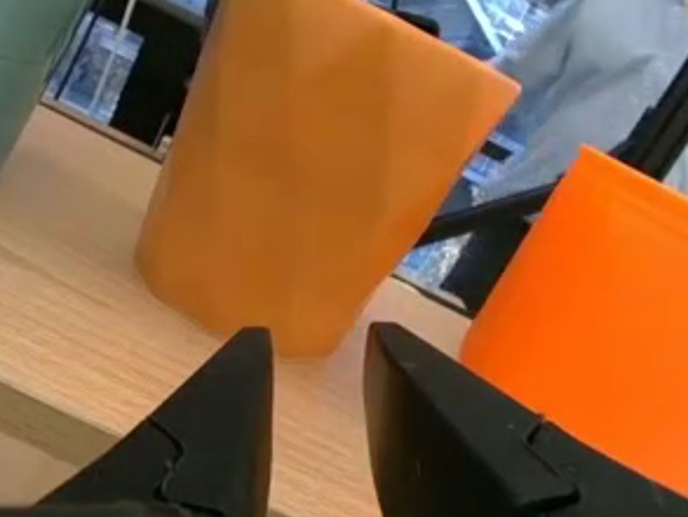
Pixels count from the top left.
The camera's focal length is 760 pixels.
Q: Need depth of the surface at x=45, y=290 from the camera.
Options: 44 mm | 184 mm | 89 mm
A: 184 mm
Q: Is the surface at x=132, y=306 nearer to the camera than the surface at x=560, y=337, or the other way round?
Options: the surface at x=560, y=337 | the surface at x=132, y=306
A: the surface at x=132, y=306
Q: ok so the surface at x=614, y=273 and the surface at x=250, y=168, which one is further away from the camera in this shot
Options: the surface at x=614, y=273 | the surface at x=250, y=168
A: the surface at x=614, y=273
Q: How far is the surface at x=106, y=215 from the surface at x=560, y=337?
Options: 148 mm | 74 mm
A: 148 mm
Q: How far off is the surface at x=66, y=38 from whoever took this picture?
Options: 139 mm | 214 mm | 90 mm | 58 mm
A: 214 mm
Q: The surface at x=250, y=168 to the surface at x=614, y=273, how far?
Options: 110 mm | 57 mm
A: 110 mm
